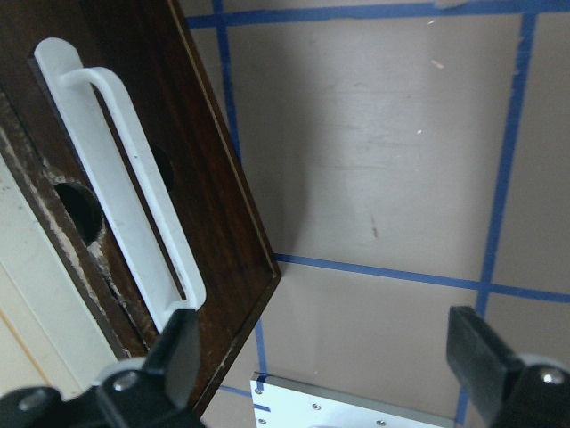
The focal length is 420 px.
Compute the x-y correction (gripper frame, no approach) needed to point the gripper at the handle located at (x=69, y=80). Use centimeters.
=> left 13.6 centimeters; up 9.4 centimeters
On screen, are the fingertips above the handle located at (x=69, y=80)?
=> no
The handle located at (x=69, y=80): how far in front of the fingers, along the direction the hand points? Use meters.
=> approx. 0.088 meters
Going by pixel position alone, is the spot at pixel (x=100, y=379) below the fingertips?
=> yes
